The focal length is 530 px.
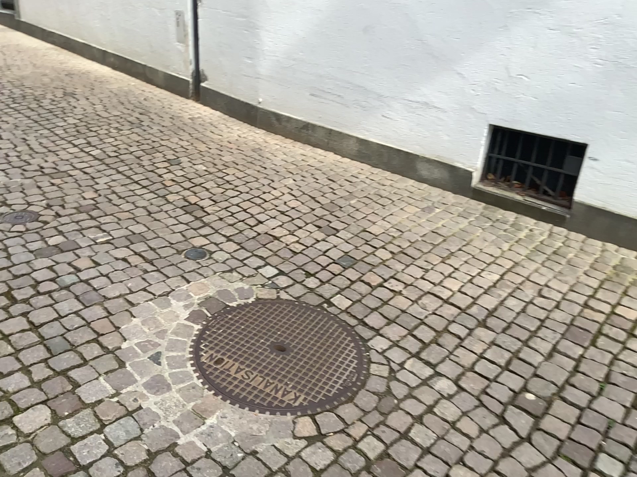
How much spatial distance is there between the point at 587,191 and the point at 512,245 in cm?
57

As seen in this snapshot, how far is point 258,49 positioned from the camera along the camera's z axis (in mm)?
4508

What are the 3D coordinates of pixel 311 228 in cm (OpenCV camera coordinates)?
(-1, -6, 316)

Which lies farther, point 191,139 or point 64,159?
point 191,139

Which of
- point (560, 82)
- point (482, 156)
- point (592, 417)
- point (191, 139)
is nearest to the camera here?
point (592, 417)

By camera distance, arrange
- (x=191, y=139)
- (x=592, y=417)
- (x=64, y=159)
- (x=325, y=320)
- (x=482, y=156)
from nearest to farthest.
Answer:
(x=592, y=417)
(x=325, y=320)
(x=482, y=156)
(x=64, y=159)
(x=191, y=139)

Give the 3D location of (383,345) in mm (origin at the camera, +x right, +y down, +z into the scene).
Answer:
(305, 465, 2307)

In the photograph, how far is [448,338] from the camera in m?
2.36

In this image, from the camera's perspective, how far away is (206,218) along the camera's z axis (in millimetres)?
3182

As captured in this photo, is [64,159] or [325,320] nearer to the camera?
[325,320]

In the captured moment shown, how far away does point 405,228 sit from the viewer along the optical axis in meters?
3.20

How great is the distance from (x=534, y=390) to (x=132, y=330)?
1641 millimetres

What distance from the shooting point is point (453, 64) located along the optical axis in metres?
3.43

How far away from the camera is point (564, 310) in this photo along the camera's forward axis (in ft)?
8.34

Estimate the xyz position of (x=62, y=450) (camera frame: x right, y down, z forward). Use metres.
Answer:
(-0.77, 0.65, 1.62)

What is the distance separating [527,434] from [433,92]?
93.8 inches

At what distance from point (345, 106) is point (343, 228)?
132cm

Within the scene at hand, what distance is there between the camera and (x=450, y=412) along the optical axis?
1976 millimetres

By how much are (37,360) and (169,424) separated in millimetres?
590

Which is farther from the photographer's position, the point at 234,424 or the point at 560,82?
the point at 560,82

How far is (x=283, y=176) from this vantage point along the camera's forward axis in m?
3.79

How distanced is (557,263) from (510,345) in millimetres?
824

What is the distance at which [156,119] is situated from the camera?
4801 millimetres
